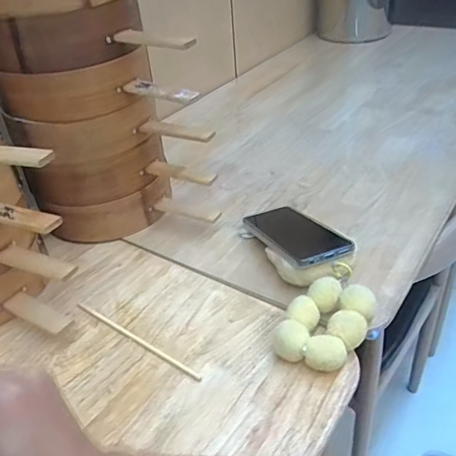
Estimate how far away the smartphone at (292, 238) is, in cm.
61.9
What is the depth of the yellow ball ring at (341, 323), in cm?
49.9
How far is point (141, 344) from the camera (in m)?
0.526
